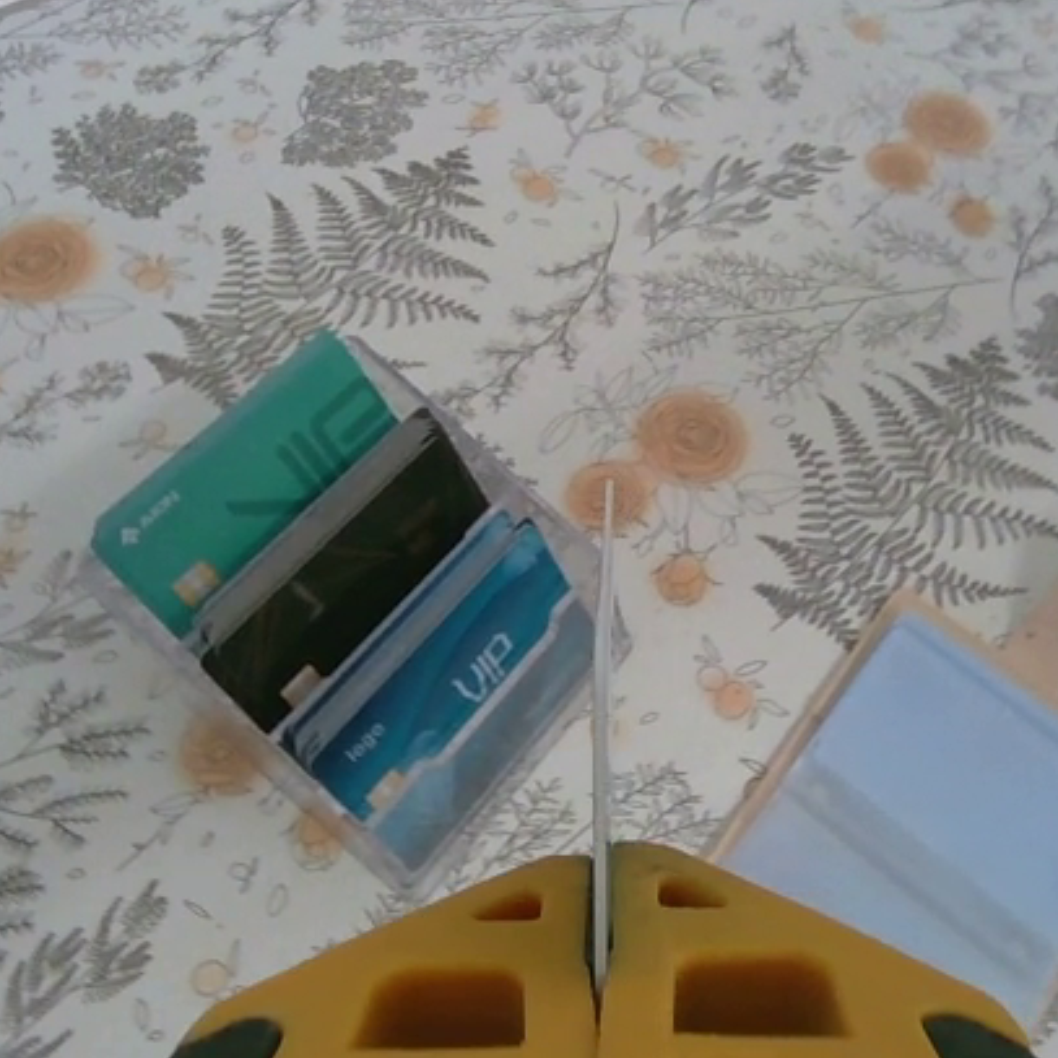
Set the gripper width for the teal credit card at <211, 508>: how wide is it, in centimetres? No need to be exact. 3 centimetres.
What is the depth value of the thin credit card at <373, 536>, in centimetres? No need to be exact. 28 centimetres.
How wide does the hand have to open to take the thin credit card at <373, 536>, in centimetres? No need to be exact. 4 centimetres.
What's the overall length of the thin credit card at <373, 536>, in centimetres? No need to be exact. 9 centimetres.
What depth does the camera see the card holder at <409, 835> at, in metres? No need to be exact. 0.28 metres.
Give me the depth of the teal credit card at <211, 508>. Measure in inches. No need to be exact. 11 inches.
